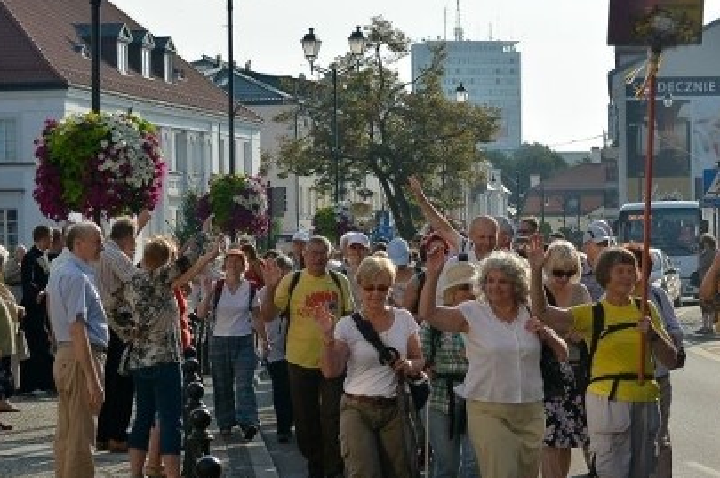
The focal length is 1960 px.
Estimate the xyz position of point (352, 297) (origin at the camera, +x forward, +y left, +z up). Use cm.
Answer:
(1631, 6, -49)

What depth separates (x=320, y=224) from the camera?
47.6 metres

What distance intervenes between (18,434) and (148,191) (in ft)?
10.8

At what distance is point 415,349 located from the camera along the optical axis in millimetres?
11093

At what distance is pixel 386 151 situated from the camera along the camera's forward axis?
64.3 m

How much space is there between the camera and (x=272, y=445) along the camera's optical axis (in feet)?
58.4

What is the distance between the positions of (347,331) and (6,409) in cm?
1049

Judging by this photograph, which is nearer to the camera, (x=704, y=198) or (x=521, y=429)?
(x=521, y=429)

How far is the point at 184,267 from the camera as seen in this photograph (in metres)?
13.9

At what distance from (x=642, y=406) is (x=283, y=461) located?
21.9 feet

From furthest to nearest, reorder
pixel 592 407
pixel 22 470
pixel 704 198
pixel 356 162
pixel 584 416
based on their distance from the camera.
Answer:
pixel 356 162, pixel 704 198, pixel 22 470, pixel 584 416, pixel 592 407

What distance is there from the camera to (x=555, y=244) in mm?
12190

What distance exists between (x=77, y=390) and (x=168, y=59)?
6854 centimetres

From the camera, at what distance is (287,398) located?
1805 cm

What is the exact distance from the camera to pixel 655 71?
429 inches

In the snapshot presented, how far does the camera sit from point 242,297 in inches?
711

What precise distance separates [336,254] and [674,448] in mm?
8023

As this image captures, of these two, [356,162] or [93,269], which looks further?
[356,162]

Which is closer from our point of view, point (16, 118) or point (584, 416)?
point (584, 416)

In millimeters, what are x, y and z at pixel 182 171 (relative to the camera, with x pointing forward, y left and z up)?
(79386, 7191, 2730)

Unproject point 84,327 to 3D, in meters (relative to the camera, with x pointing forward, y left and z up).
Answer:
(11.78, 1.66, -0.53)

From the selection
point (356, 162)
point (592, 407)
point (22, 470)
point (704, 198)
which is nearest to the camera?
point (592, 407)

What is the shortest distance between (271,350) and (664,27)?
768 centimetres
